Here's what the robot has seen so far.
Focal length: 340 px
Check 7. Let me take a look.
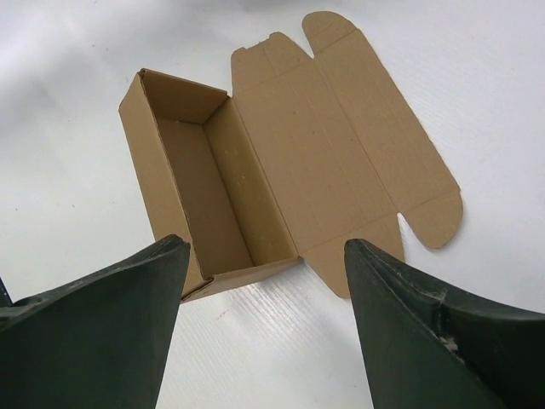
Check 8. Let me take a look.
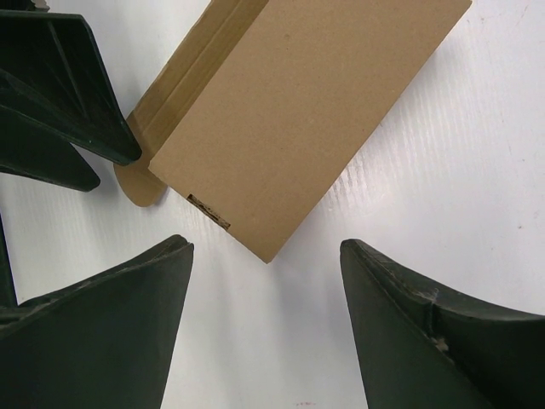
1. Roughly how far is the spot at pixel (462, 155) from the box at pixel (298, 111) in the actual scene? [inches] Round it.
I'd say 5 in.
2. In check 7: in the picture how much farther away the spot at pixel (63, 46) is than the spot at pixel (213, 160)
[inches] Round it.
I'd say 5 in.
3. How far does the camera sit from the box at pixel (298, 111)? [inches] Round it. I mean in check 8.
The box at pixel (298, 111) sits about 7 in away.
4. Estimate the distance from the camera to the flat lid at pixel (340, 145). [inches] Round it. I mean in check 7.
Close to 12 in.
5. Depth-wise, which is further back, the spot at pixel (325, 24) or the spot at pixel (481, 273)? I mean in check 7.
The spot at pixel (325, 24) is further away.
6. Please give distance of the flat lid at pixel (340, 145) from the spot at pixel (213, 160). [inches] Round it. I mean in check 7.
roughly 5 in
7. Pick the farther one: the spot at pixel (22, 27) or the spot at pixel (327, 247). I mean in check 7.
That would be the spot at pixel (22, 27).
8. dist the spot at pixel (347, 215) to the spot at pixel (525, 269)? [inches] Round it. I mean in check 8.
~5 in
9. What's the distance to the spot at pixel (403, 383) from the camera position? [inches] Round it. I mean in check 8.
It's 3 in away.
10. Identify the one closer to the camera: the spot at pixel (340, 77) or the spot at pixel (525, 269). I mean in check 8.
The spot at pixel (340, 77) sits closer.
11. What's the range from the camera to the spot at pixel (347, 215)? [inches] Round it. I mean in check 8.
Maybe 9 in.
